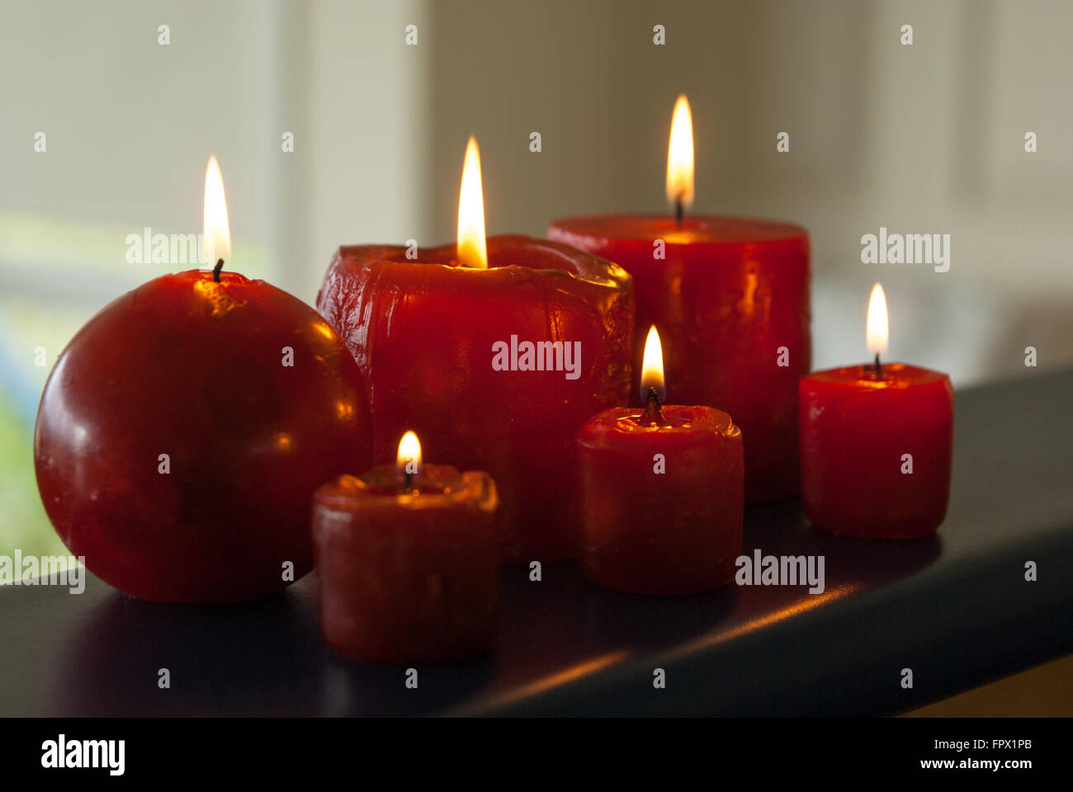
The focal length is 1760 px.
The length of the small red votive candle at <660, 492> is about 76 millimetres.
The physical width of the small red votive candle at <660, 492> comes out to 47 millimetres.
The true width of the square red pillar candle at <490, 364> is 84 millimetres.
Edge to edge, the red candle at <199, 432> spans 91 millimetres.
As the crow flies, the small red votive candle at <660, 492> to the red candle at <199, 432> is 130 millimetres.
